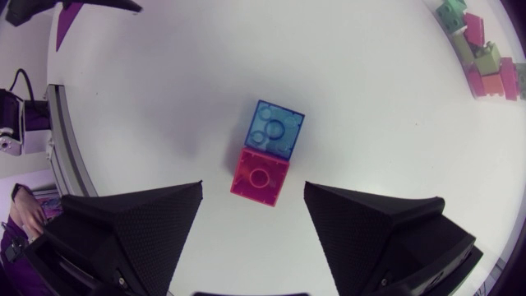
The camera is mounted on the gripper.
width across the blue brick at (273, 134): 0.030 m
